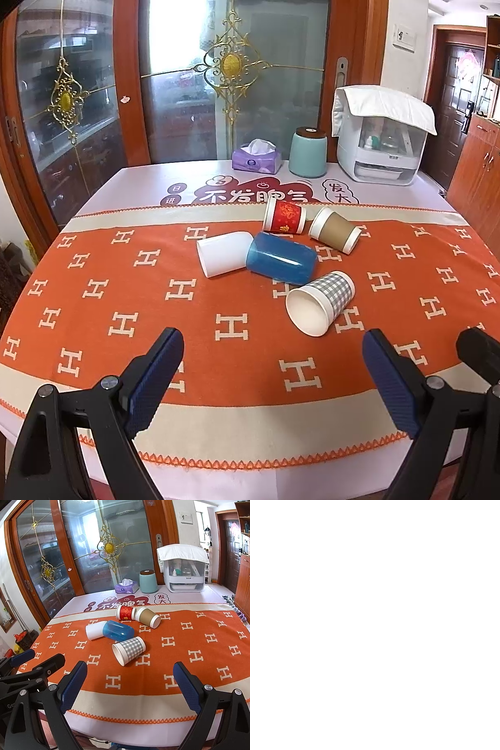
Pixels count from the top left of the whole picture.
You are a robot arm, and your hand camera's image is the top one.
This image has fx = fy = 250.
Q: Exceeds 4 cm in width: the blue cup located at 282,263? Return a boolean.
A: True
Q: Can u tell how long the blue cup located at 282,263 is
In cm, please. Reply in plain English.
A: The estimate for the length of the blue cup located at 282,263 is 10.7 cm.
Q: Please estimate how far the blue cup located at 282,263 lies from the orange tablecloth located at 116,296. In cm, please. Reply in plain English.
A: The orange tablecloth located at 116,296 lies at a distance from the blue cup located at 282,263 of about 28.8 cm.
